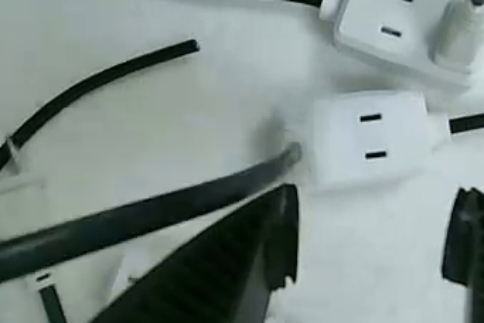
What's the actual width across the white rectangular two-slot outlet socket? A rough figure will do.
1 in
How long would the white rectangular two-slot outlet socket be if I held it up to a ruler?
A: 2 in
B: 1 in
A
